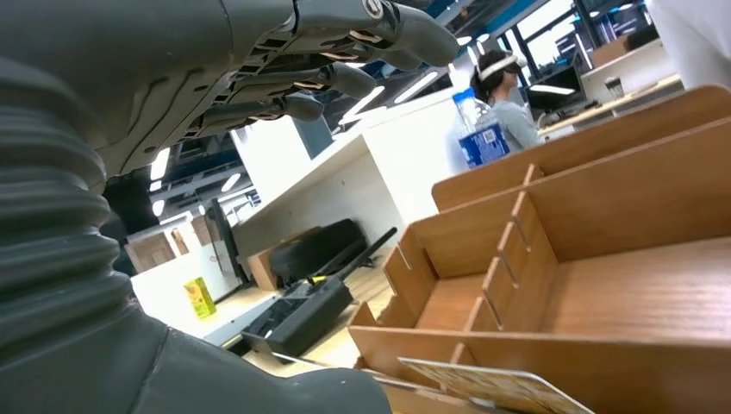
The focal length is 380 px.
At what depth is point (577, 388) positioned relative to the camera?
0.115 meters
